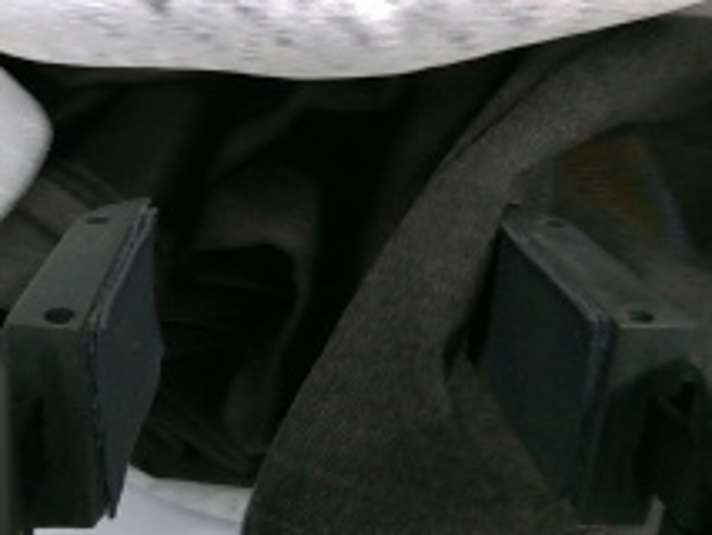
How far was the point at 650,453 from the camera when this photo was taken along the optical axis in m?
0.08

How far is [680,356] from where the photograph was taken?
7.9 cm

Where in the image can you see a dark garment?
(432, 422)

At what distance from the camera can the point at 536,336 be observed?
0.295 ft

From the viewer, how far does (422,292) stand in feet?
0.32

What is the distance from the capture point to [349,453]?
95mm

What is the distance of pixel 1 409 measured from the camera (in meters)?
0.07

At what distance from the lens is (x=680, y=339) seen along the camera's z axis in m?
0.08

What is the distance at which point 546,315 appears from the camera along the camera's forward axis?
8.8 centimetres
